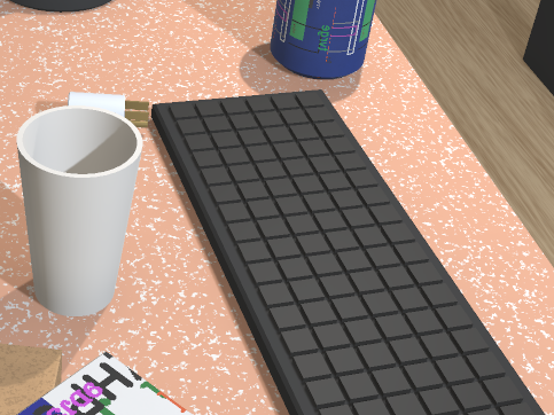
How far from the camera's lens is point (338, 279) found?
67.0 centimetres

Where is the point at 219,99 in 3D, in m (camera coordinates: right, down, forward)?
(-0.041, -0.077, 0.812)

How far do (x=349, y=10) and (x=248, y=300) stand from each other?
0.281 meters

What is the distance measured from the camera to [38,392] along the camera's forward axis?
1.841ft

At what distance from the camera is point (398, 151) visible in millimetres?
814

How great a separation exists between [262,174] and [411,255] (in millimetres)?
113

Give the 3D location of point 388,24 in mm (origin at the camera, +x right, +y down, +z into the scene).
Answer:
(274, -451, 2824)

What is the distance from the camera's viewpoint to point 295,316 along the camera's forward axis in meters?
0.640

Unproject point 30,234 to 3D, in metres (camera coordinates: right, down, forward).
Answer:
(-0.134, 0.015, 0.613)

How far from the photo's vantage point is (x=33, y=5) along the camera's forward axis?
2.952ft

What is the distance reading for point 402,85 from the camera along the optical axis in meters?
0.887

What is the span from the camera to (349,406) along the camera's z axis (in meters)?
0.597

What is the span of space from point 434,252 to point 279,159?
12.4 cm

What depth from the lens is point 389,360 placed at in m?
0.623

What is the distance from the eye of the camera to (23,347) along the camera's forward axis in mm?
583
